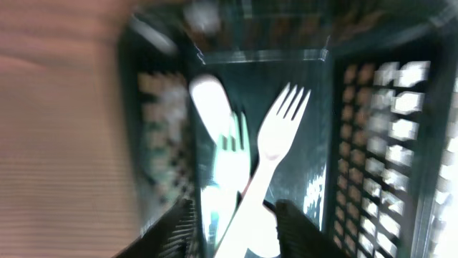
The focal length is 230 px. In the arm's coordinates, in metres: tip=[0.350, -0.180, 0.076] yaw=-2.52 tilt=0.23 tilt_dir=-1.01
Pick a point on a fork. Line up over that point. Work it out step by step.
Fork: pixel (280, 124)
Where the gripper would land: (227, 149)
Gap right in the picture ≈ 0.039 m
Gap up in the picture ≈ 0.020 m
Picture right, in the arm's axes = (cos(yaw), sin(yaw)) = (cos(-2.52), sin(-2.52)) = (-0.813, -0.582)
Picture up, in the arm's axes = (-sin(yaw), cos(yaw)) = (0.582, -0.813)
Move = gap right × picture right + gap up × picture up = 0.039 × (-0.813, -0.582) + 0.020 × (0.582, -0.813) = (-0.020, -0.039) m
Goal = tip + move = (0.350, -0.180) + (-0.020, -0.039) = (0.330, -0.219) m
Length of the move = √((-0.020)² + (-0.039)²) = 0.044 m
Lined up already (within 0.02 m)? 0.044 ≥ 0.02, so no
